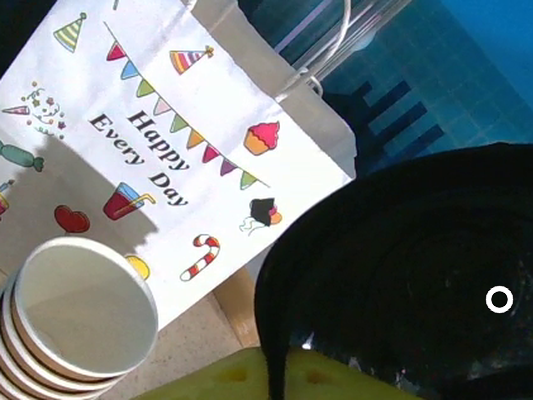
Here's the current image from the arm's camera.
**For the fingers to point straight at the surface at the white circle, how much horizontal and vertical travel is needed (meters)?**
Right: 0.044 metres; up: 0.010 metres

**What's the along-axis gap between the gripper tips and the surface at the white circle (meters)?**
0.011 metres

